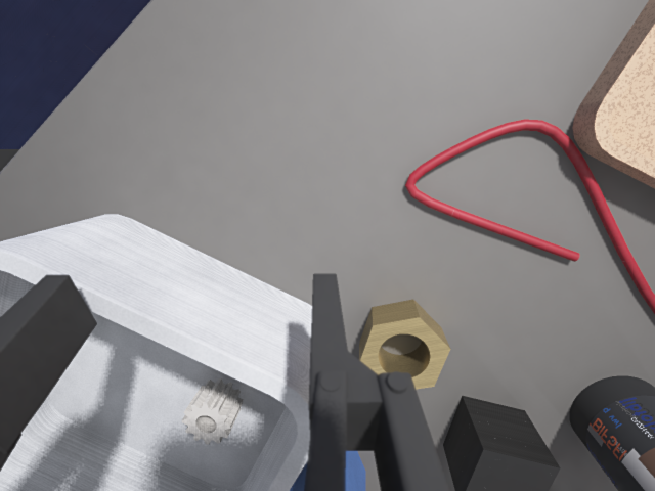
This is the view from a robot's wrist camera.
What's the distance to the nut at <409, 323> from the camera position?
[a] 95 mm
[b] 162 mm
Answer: [b] 162 mm
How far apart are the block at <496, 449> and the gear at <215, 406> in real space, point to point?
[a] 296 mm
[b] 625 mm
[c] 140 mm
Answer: [c] 140 mm
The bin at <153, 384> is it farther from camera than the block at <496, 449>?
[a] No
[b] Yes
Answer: [b] Yes
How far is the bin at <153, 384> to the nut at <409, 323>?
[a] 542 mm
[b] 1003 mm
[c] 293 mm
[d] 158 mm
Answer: [d] 158 mm
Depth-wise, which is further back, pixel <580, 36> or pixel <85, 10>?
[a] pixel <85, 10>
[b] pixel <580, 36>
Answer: [a] pixel <85, 10>
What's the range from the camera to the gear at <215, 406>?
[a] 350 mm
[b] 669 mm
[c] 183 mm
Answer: [c] 183 mm
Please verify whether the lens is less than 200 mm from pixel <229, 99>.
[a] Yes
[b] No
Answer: [a] Yes
